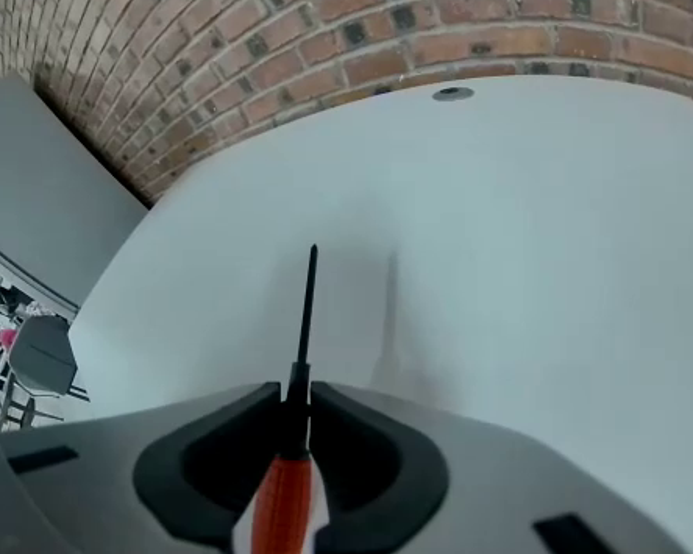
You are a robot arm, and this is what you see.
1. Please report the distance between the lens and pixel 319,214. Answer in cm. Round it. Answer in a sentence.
Along the camera's viewing axis, pixel 319,214 is 23 cm out.
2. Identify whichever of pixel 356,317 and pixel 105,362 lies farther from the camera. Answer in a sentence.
In this photo, of pixel 356,317 and pixel 105,362, the more distant one is pixel 105,362.
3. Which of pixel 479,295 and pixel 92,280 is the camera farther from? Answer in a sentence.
Of pixel 479,295 and pixel 92,280, the more distant from the viewpoint is pixel 92,280.
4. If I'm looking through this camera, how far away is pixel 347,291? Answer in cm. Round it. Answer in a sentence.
In this image, the depth of pixel 347,291 is roughly 17 cm.
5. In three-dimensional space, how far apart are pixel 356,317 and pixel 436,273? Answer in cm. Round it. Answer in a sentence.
The distance from pixel 356,317 to pixel 436,273 is 6 cm.
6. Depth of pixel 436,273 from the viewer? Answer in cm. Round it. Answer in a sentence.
The distance from the camera to pixel 436,273 is 15 cm.
